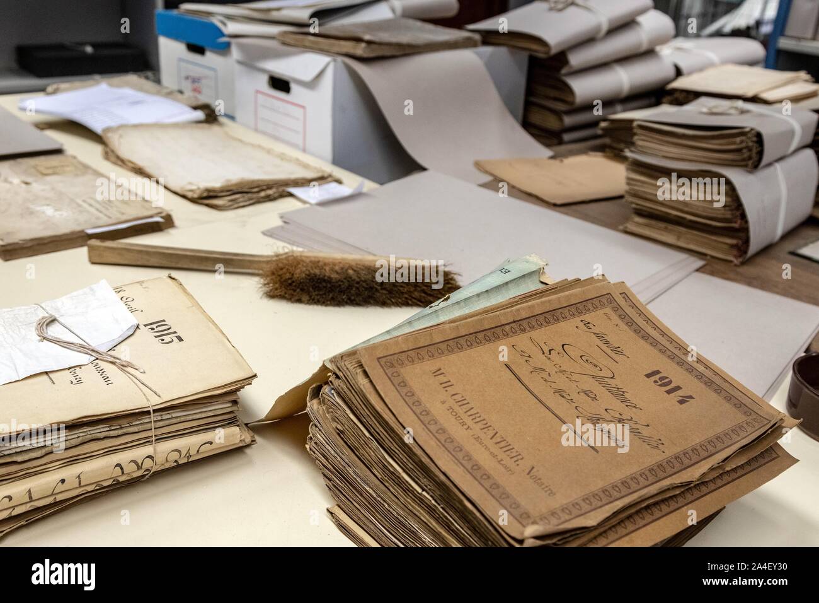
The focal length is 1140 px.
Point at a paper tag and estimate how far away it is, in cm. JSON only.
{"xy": [123, 225], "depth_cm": 119.0}
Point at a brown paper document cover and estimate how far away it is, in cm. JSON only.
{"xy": [537, 426], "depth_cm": 82.3}
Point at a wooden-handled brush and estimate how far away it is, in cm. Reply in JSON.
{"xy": [297, 272], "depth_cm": 108.9}
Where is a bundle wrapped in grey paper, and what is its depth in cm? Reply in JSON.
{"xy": [601, 81], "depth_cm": 160.3}
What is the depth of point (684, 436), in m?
0.835
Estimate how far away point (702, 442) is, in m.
0.835
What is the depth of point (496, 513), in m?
0.773
